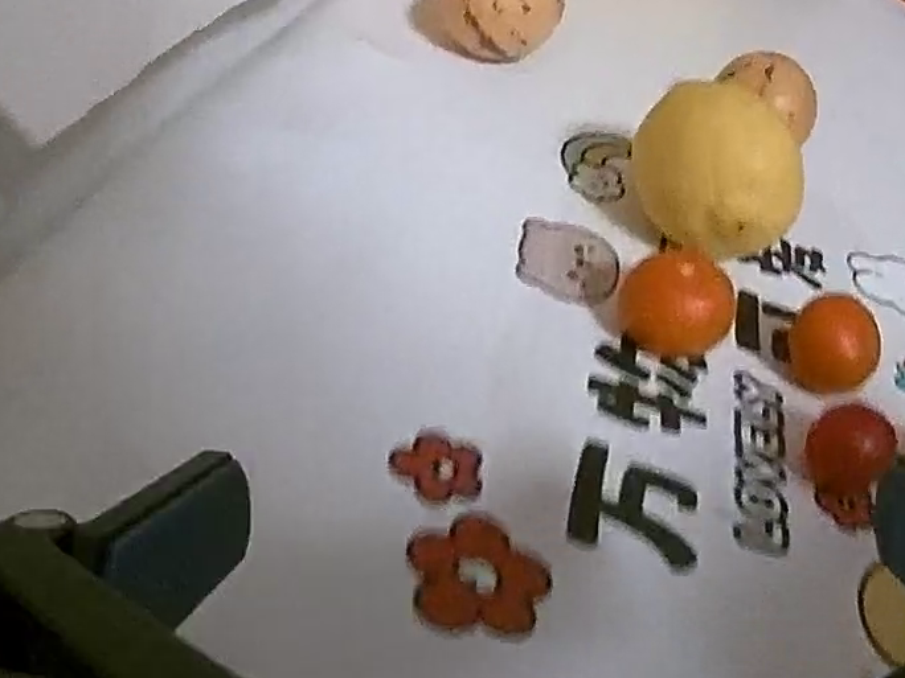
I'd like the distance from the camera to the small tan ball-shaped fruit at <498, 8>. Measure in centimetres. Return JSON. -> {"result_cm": 37.7}
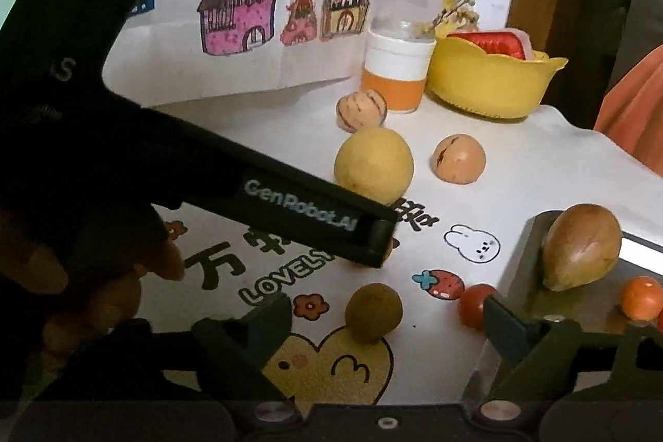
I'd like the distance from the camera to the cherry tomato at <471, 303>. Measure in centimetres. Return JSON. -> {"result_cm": 19.8}
